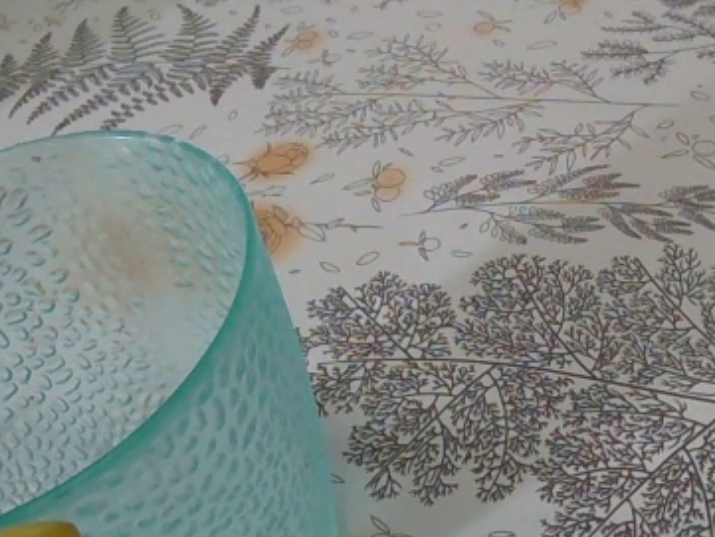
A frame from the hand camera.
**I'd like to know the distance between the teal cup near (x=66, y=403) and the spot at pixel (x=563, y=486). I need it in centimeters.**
roughly 11.3 cm

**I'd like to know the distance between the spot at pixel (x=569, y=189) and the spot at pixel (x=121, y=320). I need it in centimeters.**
roughly 14.6 cm

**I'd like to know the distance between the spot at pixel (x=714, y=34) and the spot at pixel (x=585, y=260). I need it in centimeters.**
roughly 13.1 cm

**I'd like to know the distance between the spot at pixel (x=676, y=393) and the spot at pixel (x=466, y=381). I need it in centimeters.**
roughly 5.5 cm

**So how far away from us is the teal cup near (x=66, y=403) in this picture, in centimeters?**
roughly 17.5 cm

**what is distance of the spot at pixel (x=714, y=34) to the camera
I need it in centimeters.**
roughly 28.8 cm

